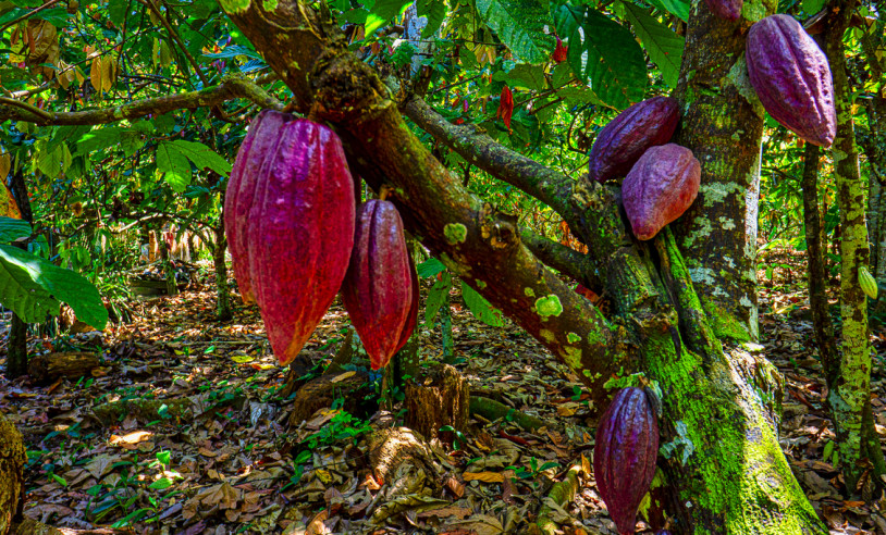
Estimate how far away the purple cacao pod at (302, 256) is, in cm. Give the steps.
Opposite edges: (291, 120), (291, 361)
True span ≈ 23.8 cm
Span in pixels = 361 - 120 = 241 px
Focal length ≈ 510 px
Depth = focal length × true span / span in pixels = 510 × 23.8 / 241 = 50.4 cm
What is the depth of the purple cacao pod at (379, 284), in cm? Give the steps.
Opposite edges: (361, 205), (394, 354)
True span ≈ 16.7 cm
Span in pixels = √((394 - 361)² + (354 - 205)²) = 153 px
Depth = focal length × true span / span in pixels = 510 × 16.7 / 153 = 55.7 cm
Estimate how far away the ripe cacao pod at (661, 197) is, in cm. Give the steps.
Opposite edges: (693, 153), (628, 219)
True span ≈ 14.9 cm
Span in pixels = √((693 - 628)² + (219 - 153)²) = 93 px
Depth = focal length × true span / span in pixels = 510 × 14.9 / 93 = 81.7 cm
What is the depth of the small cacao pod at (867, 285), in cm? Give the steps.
Opposite edges: (858, 268), (877, 297)
True span ≈ 10.3 cm
Span in pixels = √((877 - 858)² + (297 - 268)²) = 35 px
Depth = focal length × true span / span in pixels = 510 × 10.3 / 35 = 150.1 cm
